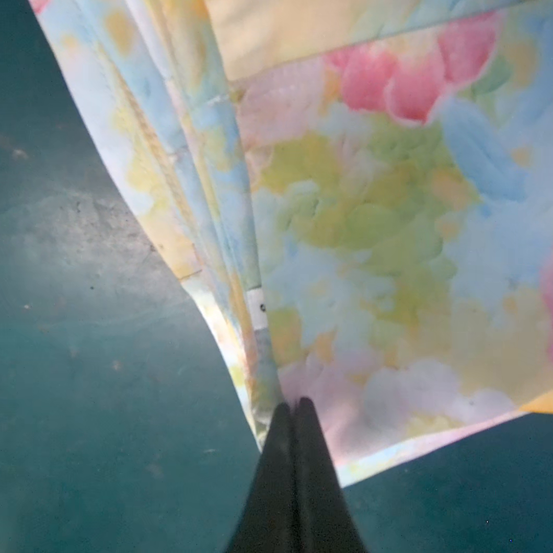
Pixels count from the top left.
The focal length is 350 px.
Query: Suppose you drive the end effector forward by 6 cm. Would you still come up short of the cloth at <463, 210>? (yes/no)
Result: no
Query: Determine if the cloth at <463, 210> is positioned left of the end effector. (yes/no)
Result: no
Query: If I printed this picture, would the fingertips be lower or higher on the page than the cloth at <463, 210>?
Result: lower
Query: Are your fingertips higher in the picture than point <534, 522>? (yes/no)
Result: yes
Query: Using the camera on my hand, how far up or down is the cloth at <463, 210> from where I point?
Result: 4.6 cm up
